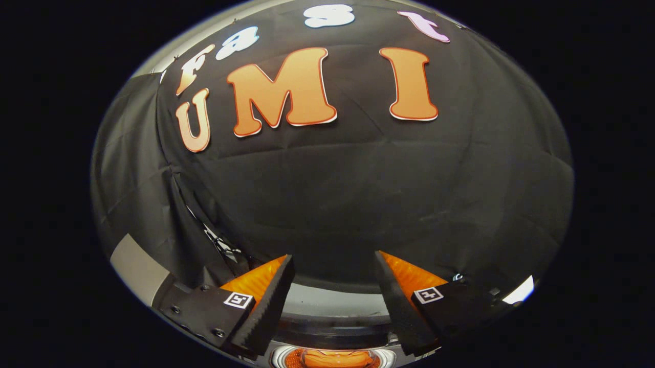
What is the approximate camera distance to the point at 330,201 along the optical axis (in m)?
0.599

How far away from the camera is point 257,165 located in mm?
579

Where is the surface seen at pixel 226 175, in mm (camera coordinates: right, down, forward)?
(-481, -59, 638)

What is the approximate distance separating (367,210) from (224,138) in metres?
0.656

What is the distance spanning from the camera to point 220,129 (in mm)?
522

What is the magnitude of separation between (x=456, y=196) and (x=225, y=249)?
56.77 inches

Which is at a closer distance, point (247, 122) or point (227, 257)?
point (247, 122)

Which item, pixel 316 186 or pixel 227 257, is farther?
pixel 227 257

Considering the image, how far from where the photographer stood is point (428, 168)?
486 millimetres

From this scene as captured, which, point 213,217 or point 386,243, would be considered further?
point 213,217

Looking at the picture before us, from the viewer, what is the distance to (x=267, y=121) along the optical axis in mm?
490

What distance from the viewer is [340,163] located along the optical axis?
528 mm

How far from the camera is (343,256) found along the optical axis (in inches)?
29.36

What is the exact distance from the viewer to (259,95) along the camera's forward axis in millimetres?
445

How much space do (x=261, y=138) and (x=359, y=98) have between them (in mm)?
364

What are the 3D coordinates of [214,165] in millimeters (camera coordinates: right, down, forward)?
(-555, -116, 623)

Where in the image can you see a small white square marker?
[238,299]

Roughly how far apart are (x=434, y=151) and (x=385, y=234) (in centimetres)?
42.4
